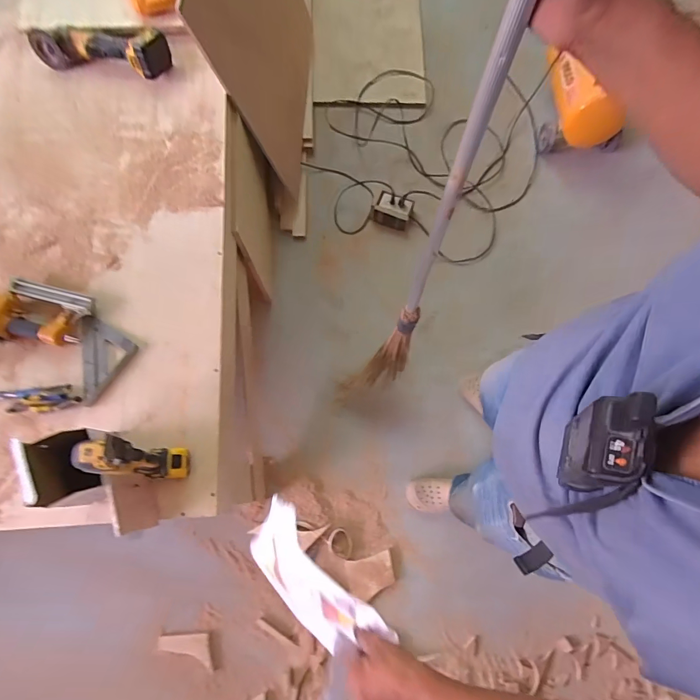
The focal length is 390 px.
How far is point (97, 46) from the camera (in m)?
1.051
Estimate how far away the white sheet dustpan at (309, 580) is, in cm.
67.9
